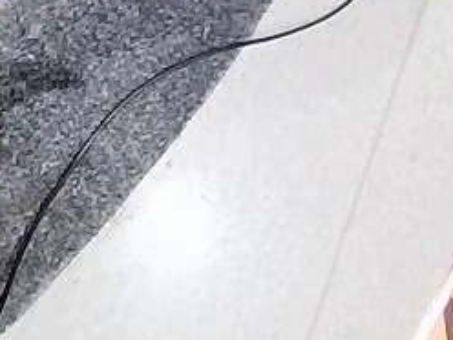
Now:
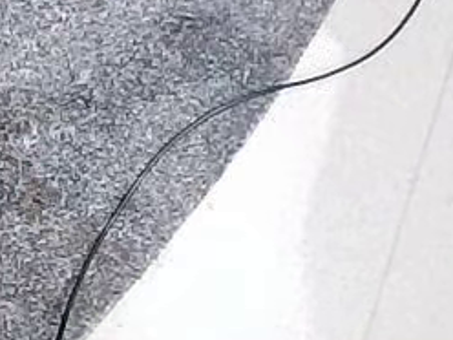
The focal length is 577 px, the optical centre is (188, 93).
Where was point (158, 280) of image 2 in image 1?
[114, 237]
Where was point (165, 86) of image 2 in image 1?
[121, 42]
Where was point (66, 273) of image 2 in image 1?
[19, 230]
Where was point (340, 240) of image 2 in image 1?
[301, 197]
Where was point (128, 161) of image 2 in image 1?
[83, 118]
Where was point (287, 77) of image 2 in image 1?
[249, 34]
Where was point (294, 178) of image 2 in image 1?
[255, 135]
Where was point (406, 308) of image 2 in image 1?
[365, 263]
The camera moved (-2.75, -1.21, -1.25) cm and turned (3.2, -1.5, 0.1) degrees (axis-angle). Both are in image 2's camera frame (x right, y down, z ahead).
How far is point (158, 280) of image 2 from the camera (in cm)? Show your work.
Match in image 1: (114, 237)
Lens distortion: small
Without the rotation = (114, 237) rotated by (-3.2, 1.5, -0.1) degrees = (129, 271)
Parallax in x = 129 − 158 = -29 px
Pixels from centre = 129 − 188 = -59 px
Depth = (focal length × move right − pixels from centre × move ahead) ÷ parallax = (577 × (-2.75) − (-59) × (-1.25)) ÷ (-29) = (-1586.75 − 73.75) ÷ (-29) = -1660.5 ÷ (-29) = 57.3 cm
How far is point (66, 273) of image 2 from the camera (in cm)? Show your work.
Match in image 1: (19, 230)
Lens distortion: small
Without the rotation = (19, 230) rotated by (-3.2, 1.5, -0.1) degrees = (33, 264)
Parallax in x = 33 − 66 = -33 px
Pixels from centre = 33 − 188 = -155 px
Depth = (focal length × move right − pixels from centre × move ahead) ÷ parallax = (577 × (-2.75) − (-155) × (-1.25)) ÷ (-33) = (-1586.75 − 193.75) ÷ (-33) = -1780.5 ÷ (-33) = 54.0 cm
